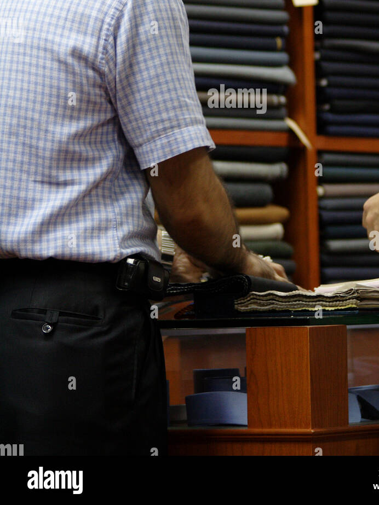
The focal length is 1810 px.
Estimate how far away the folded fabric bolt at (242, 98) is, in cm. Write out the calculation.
Endpoints: (198, 95), (286, 98)
Physical span ~ 24.6 cm
Span in the image = sqrt((286 - 198)**2 + (98 - 95)**2) = 88 px
Distance from the camera = focal length * physical span / span in the image = 1810 * 24.6 / 88 = 506.0 cm
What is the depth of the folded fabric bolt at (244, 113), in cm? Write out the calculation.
Endpoints: (202, 111), (286, 113)
Physical span ~ 23.4 cm
Span in the image = sqrt((286 - 202)**2 + (113 - 111)**2) = 84 px
Distance from the camera = focal length * physical span / span in the image = 1810 * 23.4 / 84 = 504.2 cm
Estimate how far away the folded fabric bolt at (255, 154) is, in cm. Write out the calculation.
Endpoints: (211, 152), (289, 155)
Physical span ~ 21.5 cm
Span in the image = sqrt((289 - 211)**2 + (155 - 152)**2) = 78 px
Distance from the camera = focal length * physical span / span in the image = 1810 * 21.5 / 78 = 498.9 cm
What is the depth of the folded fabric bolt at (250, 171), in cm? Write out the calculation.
Endpoints: (214, 170), (288, 172)
Physical span ~ 20.1 cm
Span in the image = sqrt((288 - 214)**2 + (172 - 170)**2) = 74 px
Distance from the camera = focal length * physical span / span in the image = 1810 * 20.1 / 74 = 491.6 cm
